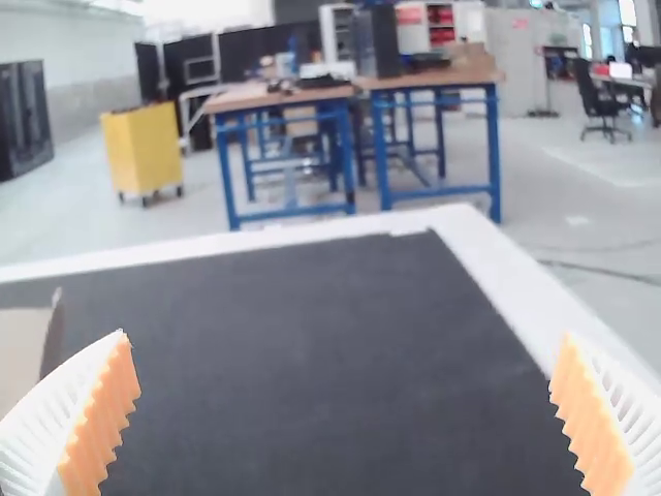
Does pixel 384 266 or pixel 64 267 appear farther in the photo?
pixel 64 267

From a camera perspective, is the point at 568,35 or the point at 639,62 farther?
the point at 568,35

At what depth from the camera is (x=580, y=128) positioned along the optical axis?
6.406m

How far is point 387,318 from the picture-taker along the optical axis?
691 mm

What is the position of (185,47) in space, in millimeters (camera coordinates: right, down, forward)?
(-1905, -2663, 6420)

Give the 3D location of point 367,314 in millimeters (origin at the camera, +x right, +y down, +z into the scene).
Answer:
(36, 67, 708)

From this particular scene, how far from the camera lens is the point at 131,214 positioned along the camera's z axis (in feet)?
13.632

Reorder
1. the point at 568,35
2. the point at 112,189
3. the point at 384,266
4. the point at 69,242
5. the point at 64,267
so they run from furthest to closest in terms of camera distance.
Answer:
the point at 568,35 → the point at 112,189 → the point at 69,242 → the point at 64,267 → the point at 384,266

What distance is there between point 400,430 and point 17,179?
704.7 centimetres

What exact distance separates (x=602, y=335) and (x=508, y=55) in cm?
710.5

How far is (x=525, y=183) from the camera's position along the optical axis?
433.3cm

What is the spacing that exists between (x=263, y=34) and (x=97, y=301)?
6279 mm

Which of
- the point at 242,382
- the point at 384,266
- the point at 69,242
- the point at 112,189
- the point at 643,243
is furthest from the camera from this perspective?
the point at 112,189

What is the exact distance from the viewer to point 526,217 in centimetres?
353.5

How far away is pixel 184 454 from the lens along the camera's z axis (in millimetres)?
471

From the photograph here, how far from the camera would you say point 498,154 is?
3.252 meters

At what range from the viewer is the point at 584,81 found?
6.197m

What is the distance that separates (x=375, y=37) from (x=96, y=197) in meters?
3.350

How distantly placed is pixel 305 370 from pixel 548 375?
10.13 inches

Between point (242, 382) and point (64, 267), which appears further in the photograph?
point (64, 267)

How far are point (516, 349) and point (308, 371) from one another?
0.227 metres

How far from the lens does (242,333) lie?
0.694 metres

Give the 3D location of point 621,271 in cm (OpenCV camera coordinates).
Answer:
(145.5, 5.6, 259.5)
